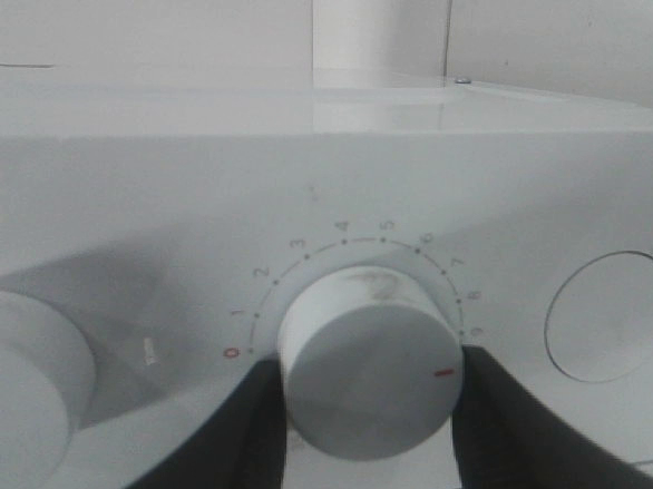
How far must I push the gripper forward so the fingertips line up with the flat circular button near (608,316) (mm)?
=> 23
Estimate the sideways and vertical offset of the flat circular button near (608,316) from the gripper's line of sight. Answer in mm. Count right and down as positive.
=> +56, -15
